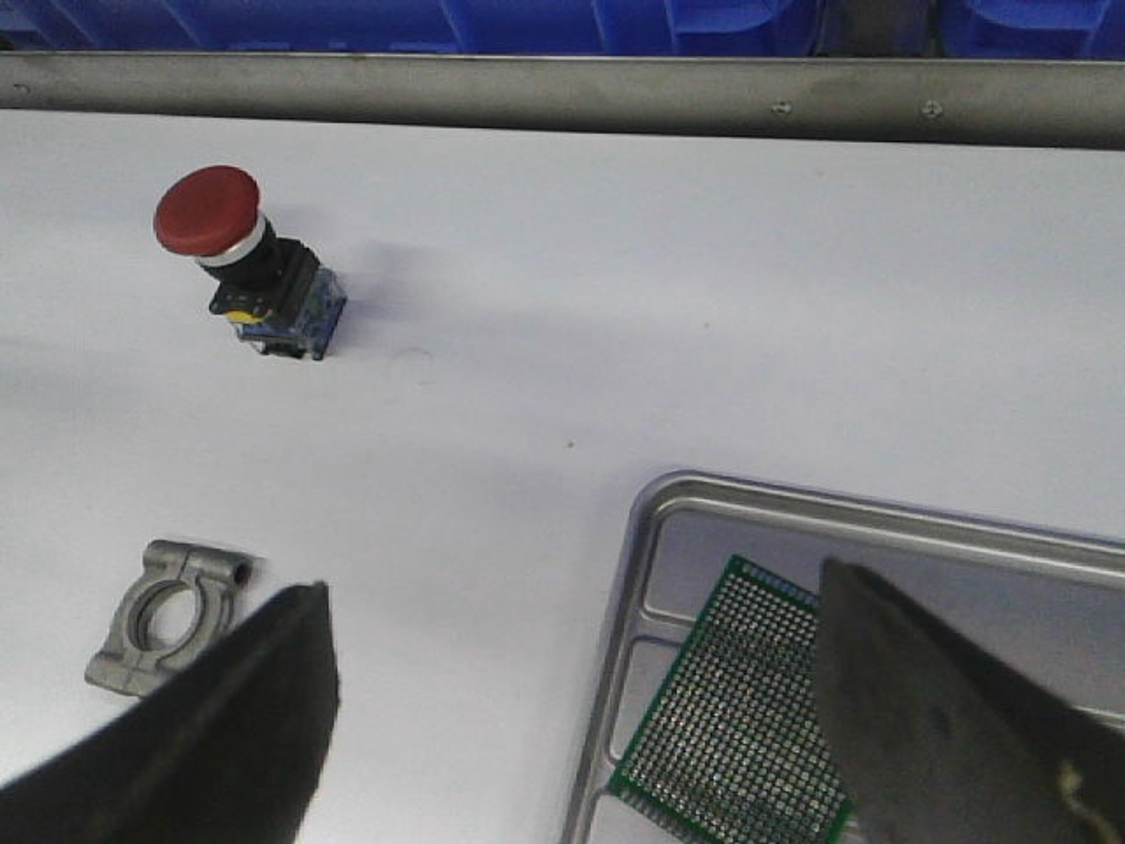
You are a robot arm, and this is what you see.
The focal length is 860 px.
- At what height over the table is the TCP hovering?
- 157 mm
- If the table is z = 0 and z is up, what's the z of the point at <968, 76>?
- 29 mm
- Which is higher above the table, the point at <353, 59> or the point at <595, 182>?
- the point at <353, 59>
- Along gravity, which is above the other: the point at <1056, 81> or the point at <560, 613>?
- the point at <1056, 81>
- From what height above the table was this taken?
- 272 mm
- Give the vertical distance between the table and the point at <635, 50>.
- 34 mm
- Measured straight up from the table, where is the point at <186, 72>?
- 25 mm
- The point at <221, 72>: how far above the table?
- 25 mm
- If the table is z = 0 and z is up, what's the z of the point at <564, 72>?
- 28 mm
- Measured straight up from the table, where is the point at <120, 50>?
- 34 mm
